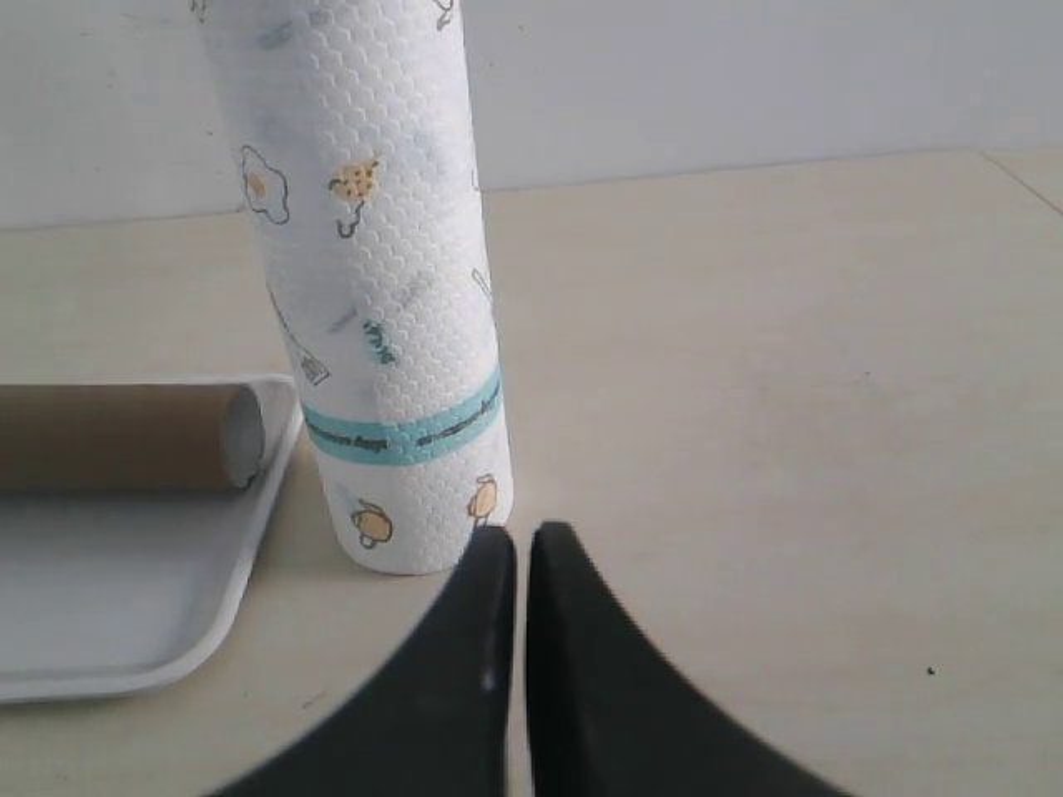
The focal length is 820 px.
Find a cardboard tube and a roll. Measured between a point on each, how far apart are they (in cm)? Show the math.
Cardboard tube: at (72, 439), depth ≈ 37.2 cm
Roll: at (341, 92), depth ≈ 23.6 cm
Difference across the image ≈ 18.9 cm
Depth difference = 37.2 − 23.6 = 13.6 cm
Distance = √(difference across the image² + depth difference²) = √(18.9² + 13.6²) = 23.3 cm
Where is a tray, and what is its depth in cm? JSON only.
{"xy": [120, 588], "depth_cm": 35.4}
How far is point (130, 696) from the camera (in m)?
0.312
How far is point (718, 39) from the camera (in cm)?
61.3
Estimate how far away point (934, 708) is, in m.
0.282
